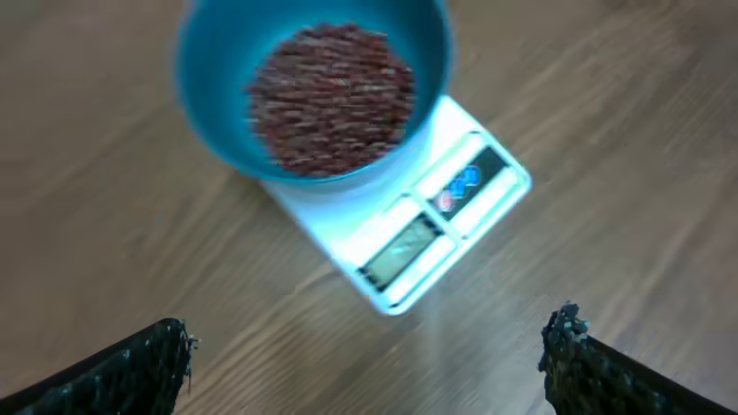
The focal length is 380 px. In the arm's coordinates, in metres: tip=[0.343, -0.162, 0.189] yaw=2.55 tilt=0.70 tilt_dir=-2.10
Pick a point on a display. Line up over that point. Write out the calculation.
Display: pixel (406, 247)
Spot straight below the gripper: (383, 314)
Offset right in the picture ≈ 0.017 m
Offset up in the picture ≈ 0.049 m
Picture right, in the arm's axes = (cos(yaw), sin(yaw)) = (cos(2.55), sin(2.55)) = (-0.830, 0.558)
Picture up, in the arm's axes = (-sin(yaw), cos(yaw)) = (-0.558, -0.830)
Move = offset right × picture right + offset up × picture up = 0.017 × (-0.830, 0.558) + 0.049 × (-0.558, -0.830) = (-0.041, -0.031) m
New position = tip + move = (0.343, -0.162) + (-0.041, -0.031) = (0.302, -0.193) m
Length of the move = √((-0.041)² + (-0.031)²) = 0.051 m
Lined up before moving (within 0.02 m)? 0.051 ≥ 0.02, so no
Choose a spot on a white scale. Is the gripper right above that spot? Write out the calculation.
White scale: pixel (396, 224)
Spot straight below the gripper: (383, 314)
Offset right in the picture ≈ 0.010 m
Offset up in the picture ≈ 0.066 m
Picture right, in the arm's axes = (cos(yaw), sin(yaw)) = (cos(2.55), sin(2.55)) = (-0.830, 0.558)
Picture up, in the arm's axes = (-sin(yaw), cos(yaw)) = (-0.558, -0.830)
Move = offset right × picture right + offset up × picture up = 0.010 × (-0.830, 0.558) + 0.066 × (-0.558, -0.830) = (-0.045, -0.049) m
New position = tip + move = (0.343, -0.162) + (-0.045, -0.049) = (0.298, -0.211) m
Length of the move = √((-0.045)² + (-0.049)²) = 0.067 m
Lined up (within 0.02 m)? 0.067 ≥ 0.02, so no
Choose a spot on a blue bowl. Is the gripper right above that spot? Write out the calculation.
Blue bowl: pixel (234, 30)
Spot straight below the gripper: (383, 314)
Offset right in the picture ≈ -0.104 m
Offset up in the picture ≈ 0.195 m
Picture right, in the arm's axes = (cos(yaw), sin(yaw)) = (cos(2.55), sin(2.55)) = (-0.830, 0.558)
Picture up, in the arm's axes = (-sin(yaw), cos(yaw)) = (-0.558, -0.830)
Move = offset right × picture right + offset up × picture up = -0.104 × (-0.830, 0.558) + 0.195 × (-0.558, -0.830) = (-0.022, -0.220) m
New position = tip + move = (0.343, -0.162) + (-0.022, -0.220) = (0.321, -0.382) m
Length of the move = √((-0.022)² + (-0.220)²) = 0.221 m
Lined up (within 0.02 m)? 0.221 ≥ 0.02, so no
